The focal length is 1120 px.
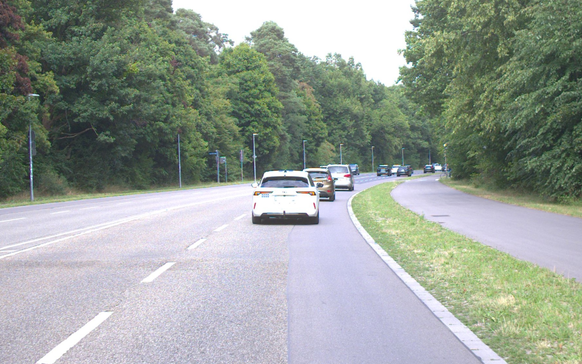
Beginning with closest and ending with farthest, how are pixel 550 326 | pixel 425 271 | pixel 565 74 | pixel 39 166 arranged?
pixel 550 326 < pixel 425 271 < pixel 565 74 < pixel 39 166

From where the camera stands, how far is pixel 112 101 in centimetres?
6972

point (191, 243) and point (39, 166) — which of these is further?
point (39, 166)

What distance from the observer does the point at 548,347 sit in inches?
366

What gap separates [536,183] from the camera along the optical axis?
4802 cm

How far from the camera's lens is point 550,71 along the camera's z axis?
38417 mm

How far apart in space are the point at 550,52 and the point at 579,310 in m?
28.5

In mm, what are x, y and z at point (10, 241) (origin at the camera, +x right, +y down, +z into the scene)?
(-5590, 1182, 22308)

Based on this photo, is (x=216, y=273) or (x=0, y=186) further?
(x=0, y=186)

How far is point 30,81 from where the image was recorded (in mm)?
56439

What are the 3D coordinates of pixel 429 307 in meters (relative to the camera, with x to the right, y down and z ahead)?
(1.50, 1.35, 12.14)

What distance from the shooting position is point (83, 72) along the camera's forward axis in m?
67.9

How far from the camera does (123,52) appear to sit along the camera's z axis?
218 ft

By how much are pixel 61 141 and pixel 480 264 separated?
48793 mm

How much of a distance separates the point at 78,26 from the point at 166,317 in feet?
202

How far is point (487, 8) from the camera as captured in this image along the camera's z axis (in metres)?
46.4

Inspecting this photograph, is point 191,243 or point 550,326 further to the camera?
point 191,243

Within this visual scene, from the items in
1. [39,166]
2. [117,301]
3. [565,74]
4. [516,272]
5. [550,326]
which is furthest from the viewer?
[39,166]

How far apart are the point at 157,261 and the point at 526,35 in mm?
26982

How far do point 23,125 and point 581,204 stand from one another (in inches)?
1191

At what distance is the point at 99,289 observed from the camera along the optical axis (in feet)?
44.9

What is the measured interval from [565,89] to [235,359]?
3048 cm

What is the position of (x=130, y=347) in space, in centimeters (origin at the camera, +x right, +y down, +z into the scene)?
(-134, 137, 935)
